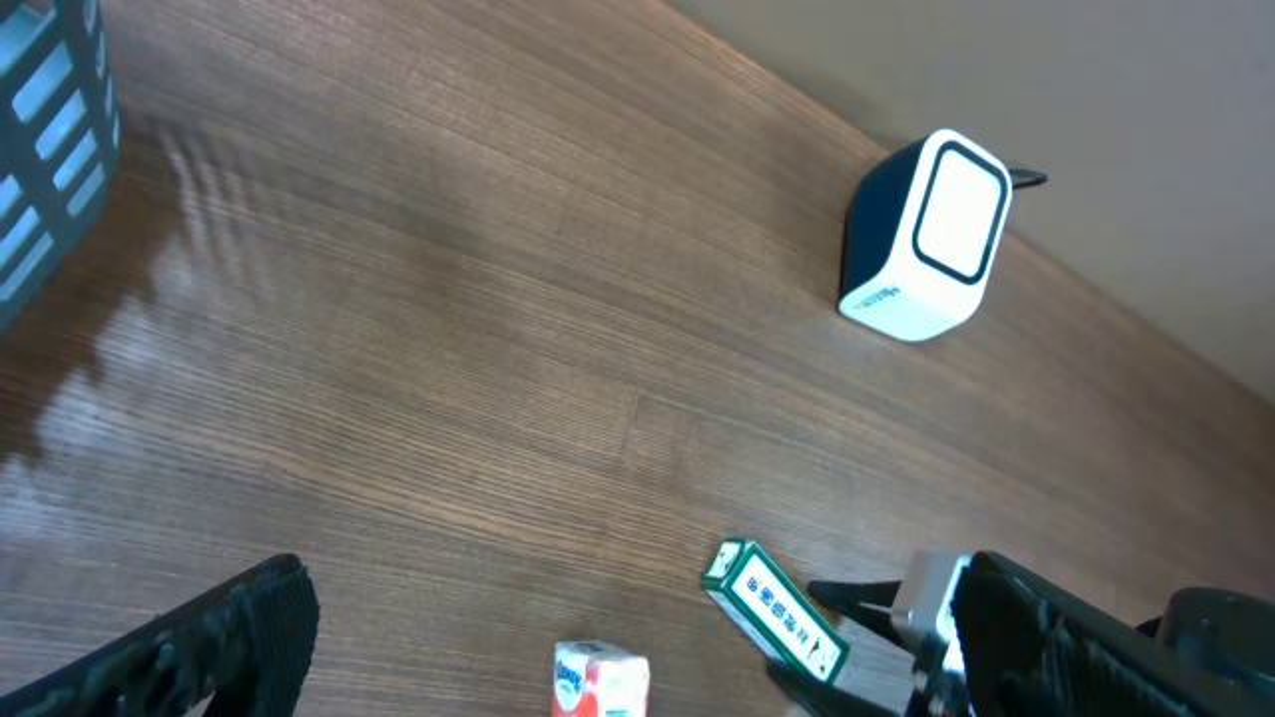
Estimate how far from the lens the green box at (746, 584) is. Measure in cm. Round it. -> 36cm
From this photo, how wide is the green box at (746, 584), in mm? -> 39mm
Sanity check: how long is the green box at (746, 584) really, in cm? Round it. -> 10cm
